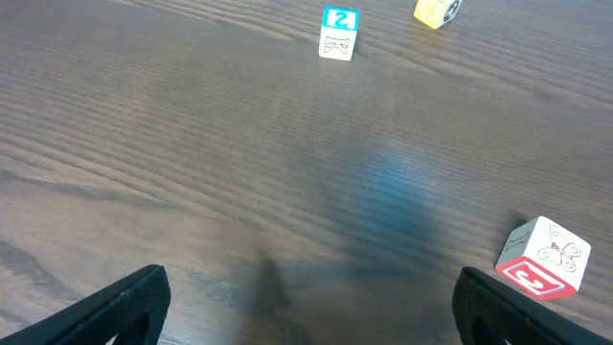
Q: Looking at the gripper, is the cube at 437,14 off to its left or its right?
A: right
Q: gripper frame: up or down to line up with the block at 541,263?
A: down
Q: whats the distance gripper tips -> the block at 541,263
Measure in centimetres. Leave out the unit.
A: 14.1
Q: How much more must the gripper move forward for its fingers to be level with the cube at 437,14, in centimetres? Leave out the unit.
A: 26.4
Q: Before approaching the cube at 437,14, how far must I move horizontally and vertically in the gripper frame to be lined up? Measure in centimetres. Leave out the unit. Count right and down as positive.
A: [12.3, -7.8]
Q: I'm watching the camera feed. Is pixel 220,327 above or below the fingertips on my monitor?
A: below
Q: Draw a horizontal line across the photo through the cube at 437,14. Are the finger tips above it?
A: no
